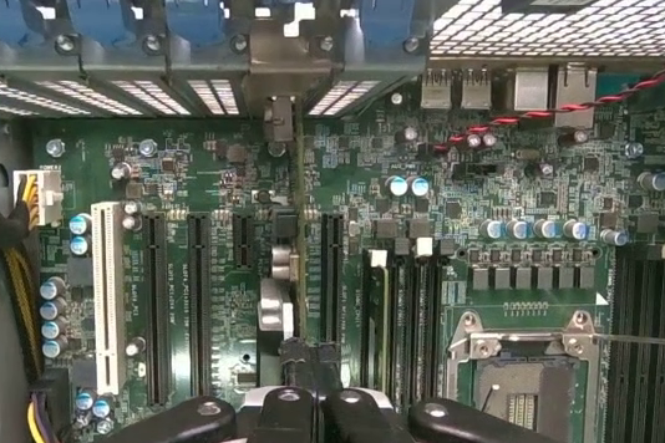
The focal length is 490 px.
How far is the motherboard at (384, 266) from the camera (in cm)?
23.4
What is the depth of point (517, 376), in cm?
23.7
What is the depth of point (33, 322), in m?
0.219
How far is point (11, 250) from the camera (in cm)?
20.0
